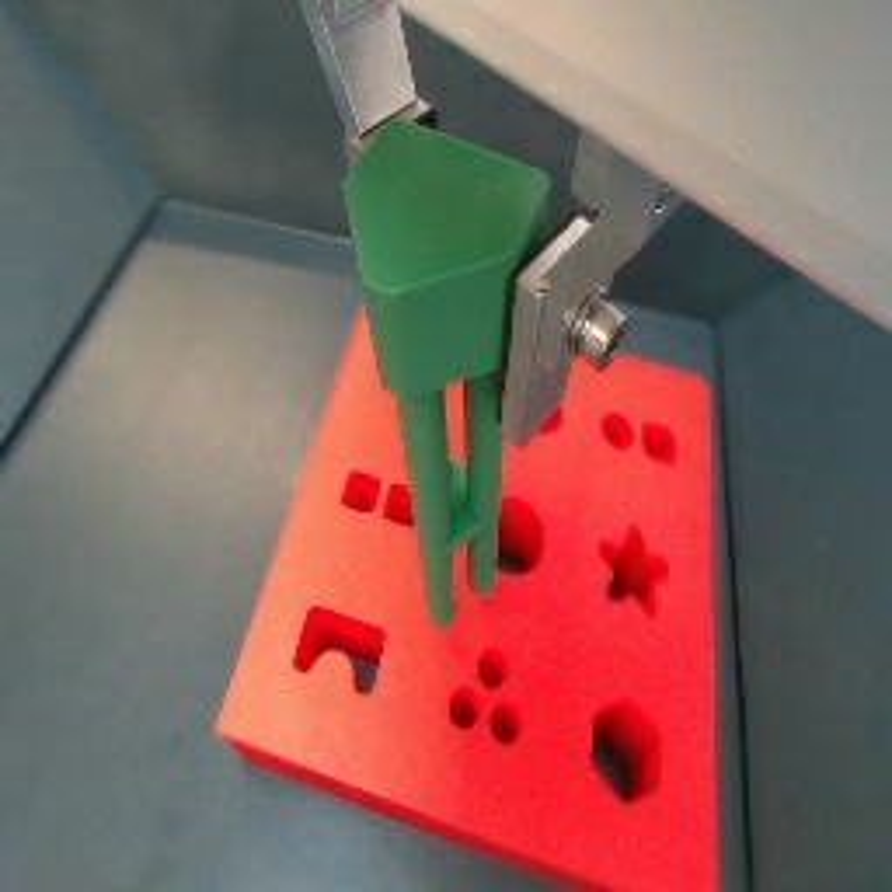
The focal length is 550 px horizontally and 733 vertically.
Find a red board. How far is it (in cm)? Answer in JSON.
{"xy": [562, 729], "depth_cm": 25.7}
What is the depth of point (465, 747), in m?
0.253
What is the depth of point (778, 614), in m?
0.310
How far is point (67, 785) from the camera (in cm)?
28.7
